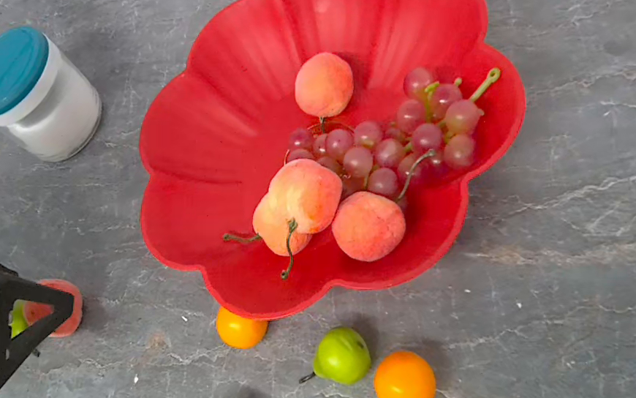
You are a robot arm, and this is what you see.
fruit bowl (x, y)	<232, 125>
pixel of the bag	not found
